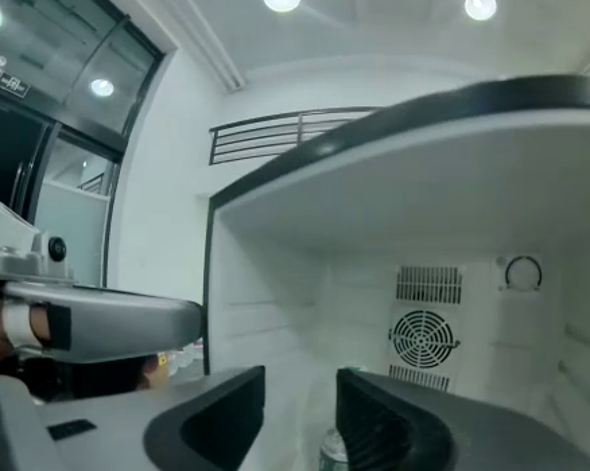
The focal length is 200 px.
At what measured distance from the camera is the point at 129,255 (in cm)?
204.7

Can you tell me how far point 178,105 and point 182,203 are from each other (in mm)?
1547

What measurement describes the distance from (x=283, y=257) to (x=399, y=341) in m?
0.206

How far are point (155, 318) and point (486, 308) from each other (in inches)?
12.51

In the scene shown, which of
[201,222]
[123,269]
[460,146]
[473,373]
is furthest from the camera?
[201,222]

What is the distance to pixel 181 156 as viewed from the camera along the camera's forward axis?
2.860m

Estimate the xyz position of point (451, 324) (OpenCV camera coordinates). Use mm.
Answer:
(199, 106, 198)

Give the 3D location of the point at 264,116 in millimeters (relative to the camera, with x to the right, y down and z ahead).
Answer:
(-528, -2088, 3359)

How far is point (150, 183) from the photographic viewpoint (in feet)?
7.715

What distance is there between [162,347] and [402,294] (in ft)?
0.936

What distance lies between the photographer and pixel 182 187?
291.2cm

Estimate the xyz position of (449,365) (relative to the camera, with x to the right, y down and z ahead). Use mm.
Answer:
(199, 160, 185)

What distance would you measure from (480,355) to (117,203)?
10.031 ft

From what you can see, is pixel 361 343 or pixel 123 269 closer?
pixel 361 343

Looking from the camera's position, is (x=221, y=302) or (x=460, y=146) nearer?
(x=460, y=146)

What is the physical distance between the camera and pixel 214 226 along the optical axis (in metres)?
0.231

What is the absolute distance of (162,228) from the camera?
254.7cm

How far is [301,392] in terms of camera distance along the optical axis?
282 millimetres

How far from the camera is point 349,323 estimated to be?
0.308 m

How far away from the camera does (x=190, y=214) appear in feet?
10.126

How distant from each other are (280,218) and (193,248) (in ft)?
10.970

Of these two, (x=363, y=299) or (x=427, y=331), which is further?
(x=363, y=299)

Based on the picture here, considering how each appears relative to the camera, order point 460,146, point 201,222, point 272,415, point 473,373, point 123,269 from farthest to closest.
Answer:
point 201,222 > point 123,269 > point 272,415 > point 473,373 > point 460,146
